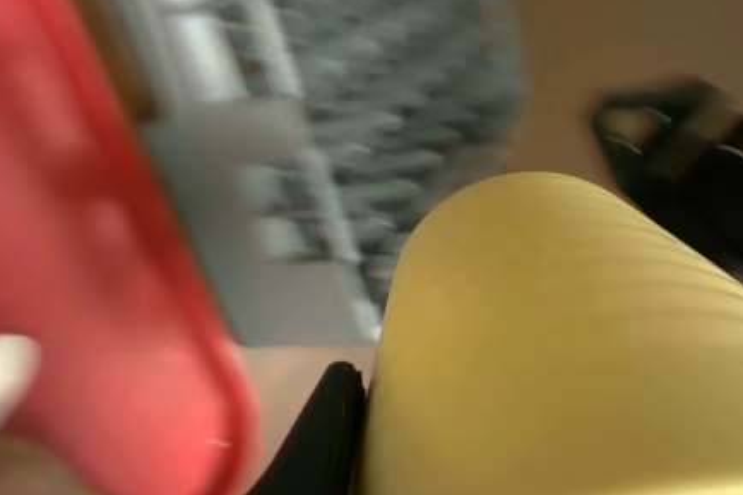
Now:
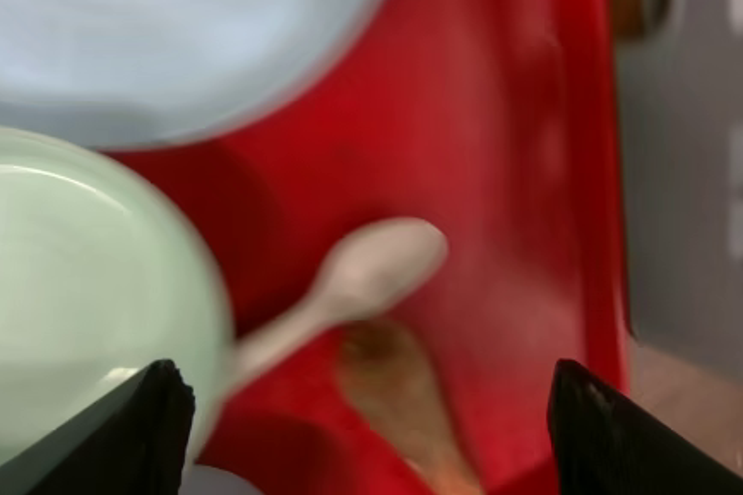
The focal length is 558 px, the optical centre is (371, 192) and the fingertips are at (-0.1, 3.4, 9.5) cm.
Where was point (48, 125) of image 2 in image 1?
out of view
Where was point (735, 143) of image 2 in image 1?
[241, 179]
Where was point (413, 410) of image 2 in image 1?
out of view
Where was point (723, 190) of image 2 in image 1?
[243, 213]
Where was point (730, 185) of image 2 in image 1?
[248, 209]
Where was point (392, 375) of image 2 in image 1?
[14, 488]
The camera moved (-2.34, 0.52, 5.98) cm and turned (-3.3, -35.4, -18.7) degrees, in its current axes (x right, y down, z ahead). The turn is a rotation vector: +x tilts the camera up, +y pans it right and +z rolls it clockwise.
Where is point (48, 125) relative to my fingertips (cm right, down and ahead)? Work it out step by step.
Same point in image 1: out of view, so can't triangulate
Depth: about 16.7 cm
Right of the camera = (x - centre x) * depth / focal length = (48 - 371) * 16.7 / 558 = -9.7 cm
Down from the camera = (y - centre y) * depth / focal length = (125 - 192) * 16.7 / 558 = -2.0 cm
From the fingertips = (right, down, depth) - fingertips = (-9.7, -2.0, 16.7) - (-0.1, 3.4, 9.5) = (-9.6, -5.4, 7.2) cm
If I closed now, would that point be between the fingertips? no
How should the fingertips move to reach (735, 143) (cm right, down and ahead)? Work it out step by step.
Same point in image 1: (241, 179)
Lens distortion: small
Without the rotation = (241, 179) rotated by (3.3, 35.4, 18.7) degrees = (611, 161)
Parallax in x = 611 - 735 = -124 px
Pixels from centre = 611 - 371 = 240 px
Depth = (focal length * move right - pixels from centre * move ahead) / parallax = (558 * (-2.34) - 240 * 5.98) / (-124) = (-1305.72 - 1435.2) / (-124) = -2740.92 / (-124) = 22.1 cm
Right of the camera: about 14.6 cm
Down from the camera: about -2.0 cm
From the fingertips = (right, down, depth) - fingertips = (14.6, -2.0, 22.1) - (-0.1, 3.4, 9.5) = (14.7, -5.4, 12.6) cm
If I closed now, would that point be between the fingertips? no
